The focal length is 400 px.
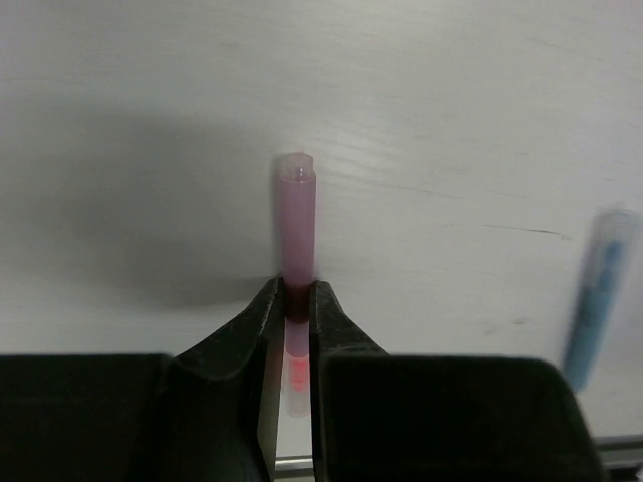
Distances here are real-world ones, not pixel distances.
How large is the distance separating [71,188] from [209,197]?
3.9 cm

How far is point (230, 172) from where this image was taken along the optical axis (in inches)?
4.77

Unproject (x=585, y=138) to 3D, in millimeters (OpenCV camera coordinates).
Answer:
(97, -38, 139)

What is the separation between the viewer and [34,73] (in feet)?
0.320

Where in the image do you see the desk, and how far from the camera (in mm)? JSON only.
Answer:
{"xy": [453, 121], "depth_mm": 126}

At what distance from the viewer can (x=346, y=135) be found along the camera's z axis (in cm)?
12.2

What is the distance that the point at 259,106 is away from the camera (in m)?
0.112

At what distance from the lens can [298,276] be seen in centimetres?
14.2

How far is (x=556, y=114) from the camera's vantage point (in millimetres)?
132

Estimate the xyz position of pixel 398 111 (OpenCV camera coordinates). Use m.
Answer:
(0.026, -0.041, 0.121)

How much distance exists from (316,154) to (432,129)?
0.126ft

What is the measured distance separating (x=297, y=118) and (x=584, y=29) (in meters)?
0.091

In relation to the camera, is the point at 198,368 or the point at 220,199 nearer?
the point at 198,368

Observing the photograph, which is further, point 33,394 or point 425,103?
point 425,103

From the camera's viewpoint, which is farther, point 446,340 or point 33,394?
point 446,340

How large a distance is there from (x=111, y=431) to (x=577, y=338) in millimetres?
229

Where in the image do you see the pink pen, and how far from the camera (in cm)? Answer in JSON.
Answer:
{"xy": [297, 231], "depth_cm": 13.2}

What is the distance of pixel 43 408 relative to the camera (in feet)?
0.102

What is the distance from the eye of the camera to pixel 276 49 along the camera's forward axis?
105mm
